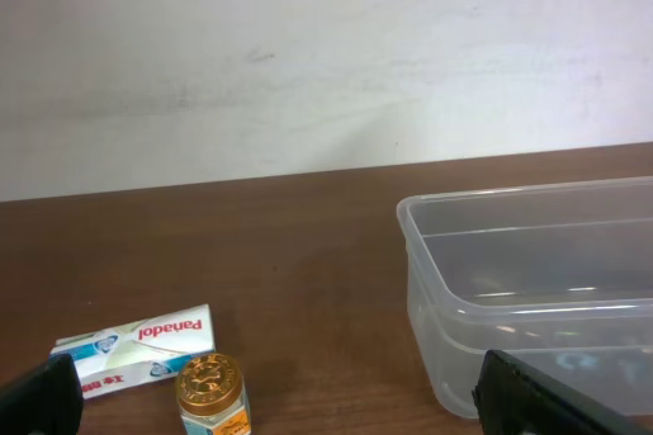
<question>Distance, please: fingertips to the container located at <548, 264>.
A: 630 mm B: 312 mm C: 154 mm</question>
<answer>B</answer>
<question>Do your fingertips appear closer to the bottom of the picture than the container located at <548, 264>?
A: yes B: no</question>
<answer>A</answer>
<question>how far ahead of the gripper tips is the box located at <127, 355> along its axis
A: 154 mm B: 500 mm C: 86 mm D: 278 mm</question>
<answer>A</answer>
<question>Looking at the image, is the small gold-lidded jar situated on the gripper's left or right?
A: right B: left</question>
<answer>B</answer>
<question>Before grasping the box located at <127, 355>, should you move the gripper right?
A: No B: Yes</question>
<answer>A</answer>
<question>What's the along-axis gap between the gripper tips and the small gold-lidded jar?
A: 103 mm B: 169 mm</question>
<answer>A</answer>
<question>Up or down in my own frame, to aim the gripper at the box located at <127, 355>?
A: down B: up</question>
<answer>A</answer>
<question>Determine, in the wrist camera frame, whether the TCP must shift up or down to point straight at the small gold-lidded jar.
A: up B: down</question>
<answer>B</answer>
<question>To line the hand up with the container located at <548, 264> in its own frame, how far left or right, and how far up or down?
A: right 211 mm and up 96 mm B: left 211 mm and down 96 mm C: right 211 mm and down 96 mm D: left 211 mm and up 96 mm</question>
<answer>C</answer>
